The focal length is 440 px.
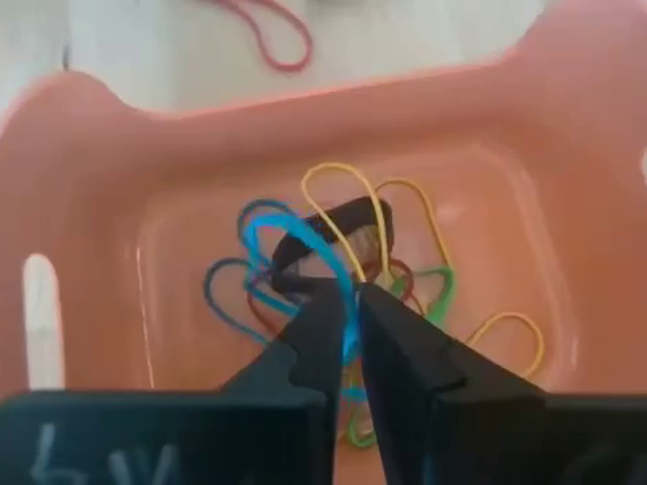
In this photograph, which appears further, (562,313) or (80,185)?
(562,313)

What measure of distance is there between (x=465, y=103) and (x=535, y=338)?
0.343ft

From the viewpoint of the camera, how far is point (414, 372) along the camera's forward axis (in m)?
0.069

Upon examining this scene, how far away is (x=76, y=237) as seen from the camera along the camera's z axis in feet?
0.476

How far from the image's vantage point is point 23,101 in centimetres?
11.5

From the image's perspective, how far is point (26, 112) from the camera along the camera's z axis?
4.55 inches

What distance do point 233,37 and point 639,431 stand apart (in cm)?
23.7

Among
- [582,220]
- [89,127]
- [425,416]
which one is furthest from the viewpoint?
[582,220]

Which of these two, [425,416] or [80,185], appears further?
[80,185]

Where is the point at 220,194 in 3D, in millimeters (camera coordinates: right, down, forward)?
(-46, -21, 193)

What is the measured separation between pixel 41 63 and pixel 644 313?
11.34 inches

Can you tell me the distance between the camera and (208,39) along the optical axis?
223mm

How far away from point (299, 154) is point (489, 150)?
0.089 meters

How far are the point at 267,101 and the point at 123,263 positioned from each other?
0.294 feet

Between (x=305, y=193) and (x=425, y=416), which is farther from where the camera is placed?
(x=305, y=193)

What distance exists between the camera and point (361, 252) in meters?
0.188

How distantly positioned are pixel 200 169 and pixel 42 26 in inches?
5.06

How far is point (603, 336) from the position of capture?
17.5 centimetres

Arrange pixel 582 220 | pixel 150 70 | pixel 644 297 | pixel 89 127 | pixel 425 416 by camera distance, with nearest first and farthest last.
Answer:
pixel 425 416 < pixel 89 127 < pixel 644 297 < pixel 582 220 < pixel 150 70

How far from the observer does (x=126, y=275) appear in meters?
0.178

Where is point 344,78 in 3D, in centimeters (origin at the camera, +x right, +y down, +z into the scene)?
(1.0, -8.3, 22.1)

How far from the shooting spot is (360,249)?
0.188m

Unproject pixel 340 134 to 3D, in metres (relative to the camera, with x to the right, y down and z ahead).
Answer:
(0.007, -0.045, 0.182)
